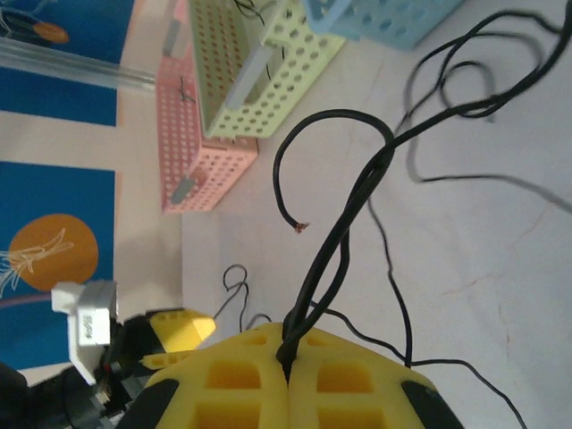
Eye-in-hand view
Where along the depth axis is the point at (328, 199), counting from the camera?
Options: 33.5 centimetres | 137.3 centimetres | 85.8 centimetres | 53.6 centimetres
33.5 centimetres
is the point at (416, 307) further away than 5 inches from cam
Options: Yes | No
Yes
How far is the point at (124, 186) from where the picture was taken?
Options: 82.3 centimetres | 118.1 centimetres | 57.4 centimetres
82.3 centimetres
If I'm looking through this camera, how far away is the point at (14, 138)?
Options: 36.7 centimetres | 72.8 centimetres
72.8 centimetres
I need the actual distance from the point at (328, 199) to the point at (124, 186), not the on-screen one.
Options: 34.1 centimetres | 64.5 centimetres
64.5 centimetres
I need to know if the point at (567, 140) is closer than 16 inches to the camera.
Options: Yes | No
Yes
